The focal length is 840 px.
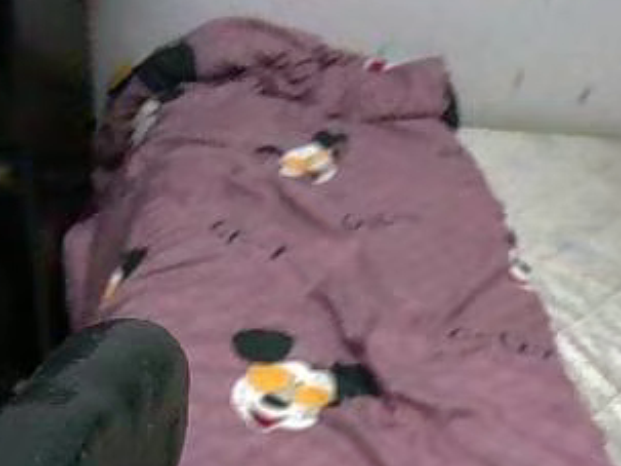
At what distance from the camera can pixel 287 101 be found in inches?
48.33

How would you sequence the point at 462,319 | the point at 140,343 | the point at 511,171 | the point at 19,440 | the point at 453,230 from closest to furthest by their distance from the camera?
the point at 19,440 → the point at 140,343 → the point at 462,319 → the point at 453,230 → the point at 511,171

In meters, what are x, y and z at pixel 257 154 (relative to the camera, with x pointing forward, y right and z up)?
(1.077, -0.065, 0.096)

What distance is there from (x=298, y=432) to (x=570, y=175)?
75.0cm

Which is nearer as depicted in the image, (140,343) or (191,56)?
(140,343)

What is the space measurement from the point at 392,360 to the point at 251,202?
1.074ft

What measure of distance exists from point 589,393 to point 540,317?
0.10 meters

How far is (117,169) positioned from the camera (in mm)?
1273

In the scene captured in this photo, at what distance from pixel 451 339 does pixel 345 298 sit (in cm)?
11.5

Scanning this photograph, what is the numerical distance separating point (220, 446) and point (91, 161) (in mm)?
794

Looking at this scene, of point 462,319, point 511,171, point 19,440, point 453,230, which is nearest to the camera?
point 19,440

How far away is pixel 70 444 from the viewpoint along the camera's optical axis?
0.07m

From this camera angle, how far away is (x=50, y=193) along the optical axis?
113.9cm

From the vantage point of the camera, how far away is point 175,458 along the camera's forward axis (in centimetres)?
10.1

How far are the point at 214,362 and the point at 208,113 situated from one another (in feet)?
1.72

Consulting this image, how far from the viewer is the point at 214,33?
1288mm

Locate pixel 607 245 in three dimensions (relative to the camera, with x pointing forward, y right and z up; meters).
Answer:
(1.027, 0.376, -0.014)

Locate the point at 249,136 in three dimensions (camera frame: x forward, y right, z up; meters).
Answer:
(1.121, -0.078, 0.124)

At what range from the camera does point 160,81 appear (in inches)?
49.77

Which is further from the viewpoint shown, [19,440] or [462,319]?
[462,319]

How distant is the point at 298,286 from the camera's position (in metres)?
0.83

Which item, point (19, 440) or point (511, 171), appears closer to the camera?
point (19, 440)

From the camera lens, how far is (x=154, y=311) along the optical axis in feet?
2.59
